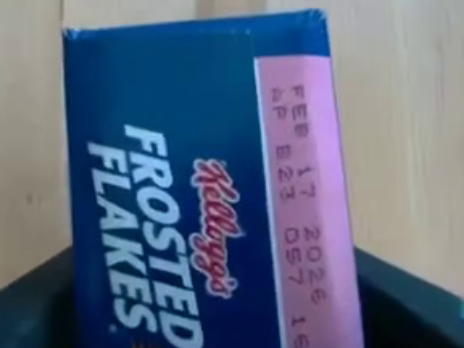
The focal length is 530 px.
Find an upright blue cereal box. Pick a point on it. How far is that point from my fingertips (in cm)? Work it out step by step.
Where the fingertips would meet: at (210, 258), depth ≈ 10.9 cm
Upright blue cereal box: at (198, 219), depth ≈ 7.1 cm
Forward = object depth - fingertip depth = 7.1 - 10.9 = -3.8 cm
Right of the fingertips ≈ -0.5 cm
Down from the fingertips ≈ -1.2 cm
Total distance = √(forward² + right² + down²) = √((-3.8)² + (-0.5)² + (-1.2)²) = 4.0 cm
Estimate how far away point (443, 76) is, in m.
0.198
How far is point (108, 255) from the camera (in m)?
0.074
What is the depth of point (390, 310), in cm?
7.6
